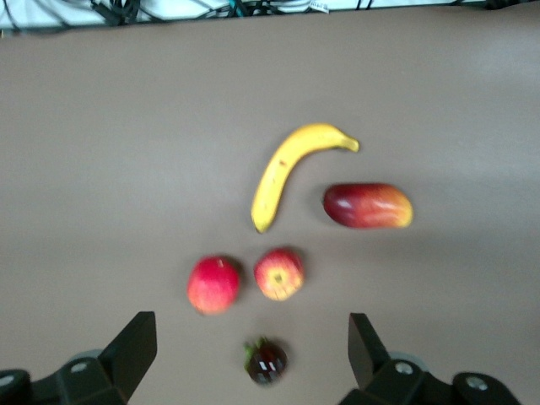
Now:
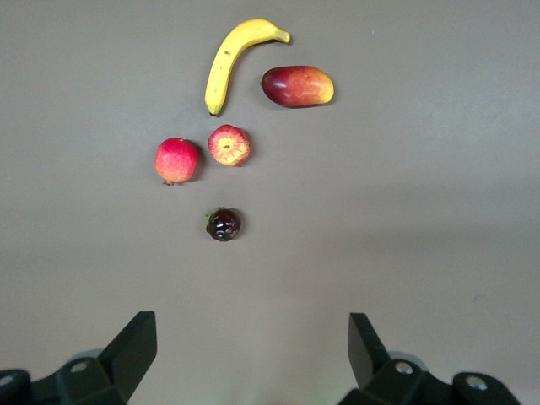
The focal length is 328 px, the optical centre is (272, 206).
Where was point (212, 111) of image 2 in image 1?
[259, 228]
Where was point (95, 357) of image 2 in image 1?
on the gripper
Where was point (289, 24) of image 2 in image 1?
[357, 127]
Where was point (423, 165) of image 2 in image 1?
[523, 305]
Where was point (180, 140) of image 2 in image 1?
[220, 263]
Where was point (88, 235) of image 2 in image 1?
hidden
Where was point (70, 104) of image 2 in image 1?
[92, 204]
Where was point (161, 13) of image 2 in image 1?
[205, 109]
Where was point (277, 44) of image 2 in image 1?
[342, 151]
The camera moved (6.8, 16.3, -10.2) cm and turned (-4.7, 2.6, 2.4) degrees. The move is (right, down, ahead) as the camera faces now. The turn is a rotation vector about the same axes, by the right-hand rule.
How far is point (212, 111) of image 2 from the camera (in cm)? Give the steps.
Same point in image 1: (259, 228)
Lens distortion: small
Without the rotation = (259, 228) rotated by (4.7, -2.6, -2.4) degrees = (244, 202)
Disparity in y = 202 - 111 = 91 px
Pixels from centre = 202 - 206 = -4 px
Depth = (focal length × move down - pixels from centre × move ahead) / disparity = (328 × 16.3 - (-4) × (-10.2)) / 91 = (5346.4 - 40.8) / 91 = 5305.6 / 91 = 58.3 cm
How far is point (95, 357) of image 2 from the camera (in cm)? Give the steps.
Same point in image 1: it moves with the camera, so can't triangulate
Estimated depth ≈ 11.6 cm
